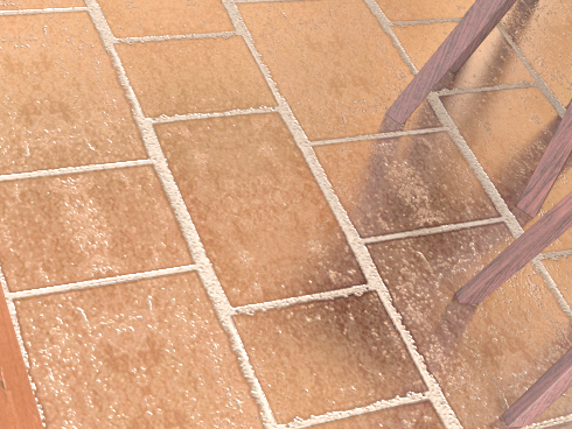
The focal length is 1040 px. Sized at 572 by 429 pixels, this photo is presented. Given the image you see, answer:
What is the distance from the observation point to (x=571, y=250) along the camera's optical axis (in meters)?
2.58

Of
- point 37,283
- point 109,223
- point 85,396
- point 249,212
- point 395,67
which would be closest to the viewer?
point 85,396

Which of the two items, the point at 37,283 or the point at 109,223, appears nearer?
the point at 37,283

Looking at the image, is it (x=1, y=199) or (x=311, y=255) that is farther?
(x=311, y=255)

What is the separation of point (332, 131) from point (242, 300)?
23.8 inches

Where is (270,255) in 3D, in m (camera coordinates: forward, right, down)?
(2.27, -0.04, 0.09)

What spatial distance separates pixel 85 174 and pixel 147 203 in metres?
0.15

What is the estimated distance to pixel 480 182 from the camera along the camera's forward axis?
8.65 ft

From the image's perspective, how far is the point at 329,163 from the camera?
2.51 metres

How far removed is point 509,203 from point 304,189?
54 cm

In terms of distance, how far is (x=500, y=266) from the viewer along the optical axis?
2.25m

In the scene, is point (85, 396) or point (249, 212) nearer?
point (85, 396)

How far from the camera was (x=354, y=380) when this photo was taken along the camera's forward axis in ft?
7.00

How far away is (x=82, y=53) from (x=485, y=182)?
105 centimetres

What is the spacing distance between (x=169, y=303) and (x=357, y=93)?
0.89m

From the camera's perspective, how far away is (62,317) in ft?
6.58

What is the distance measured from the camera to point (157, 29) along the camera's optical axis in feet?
8.63

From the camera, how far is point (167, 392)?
1.98m

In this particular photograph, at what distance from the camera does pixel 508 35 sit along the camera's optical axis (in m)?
3.08

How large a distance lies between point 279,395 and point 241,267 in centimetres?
31

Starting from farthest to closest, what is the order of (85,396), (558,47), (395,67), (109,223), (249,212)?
1. (558,47)
2. (395,67)
3. (249,212)
4. (109,223)
5. (85,396)

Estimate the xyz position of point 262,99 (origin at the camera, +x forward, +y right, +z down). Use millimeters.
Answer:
(2586, -61, -286)

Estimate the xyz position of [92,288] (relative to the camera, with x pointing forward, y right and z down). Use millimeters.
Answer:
(2071, -391, 150)
